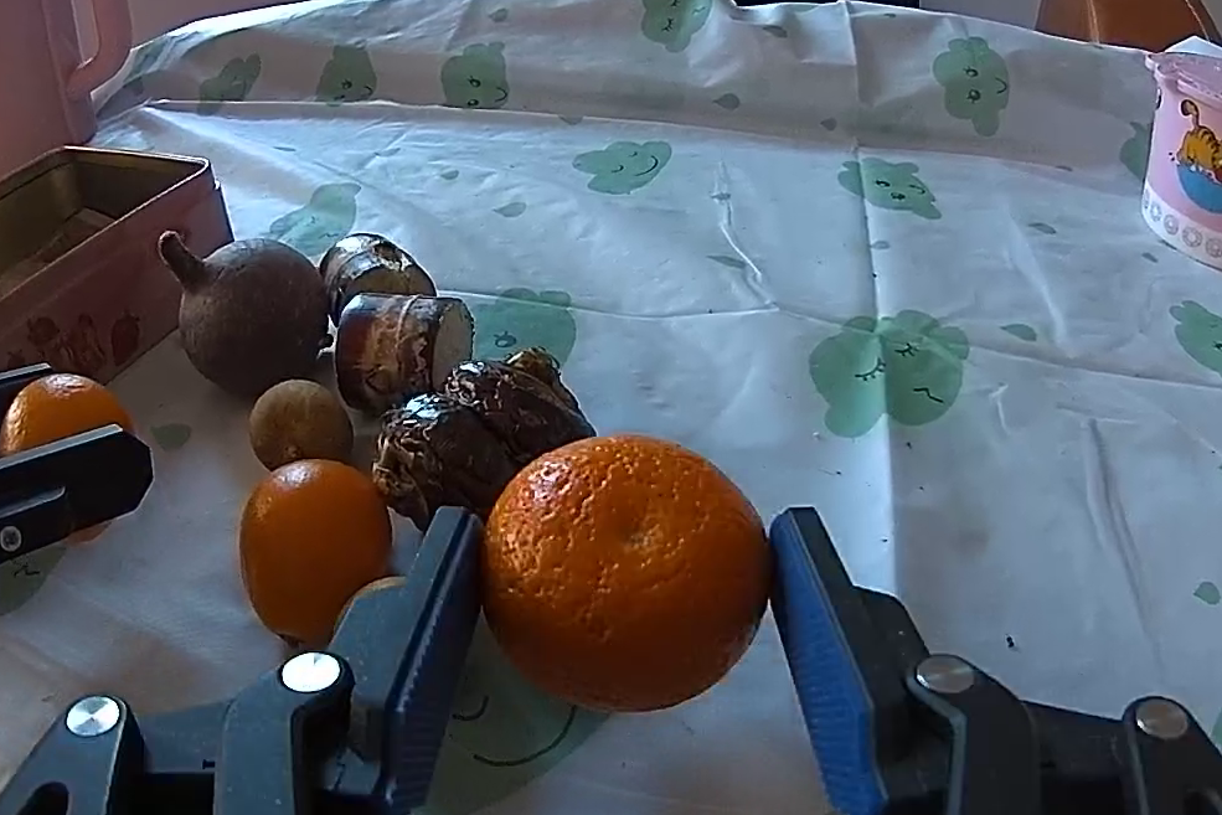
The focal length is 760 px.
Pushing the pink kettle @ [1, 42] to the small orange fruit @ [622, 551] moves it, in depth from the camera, closer
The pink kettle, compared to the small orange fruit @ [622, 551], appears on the left side in the image.
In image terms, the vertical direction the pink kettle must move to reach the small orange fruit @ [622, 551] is down.
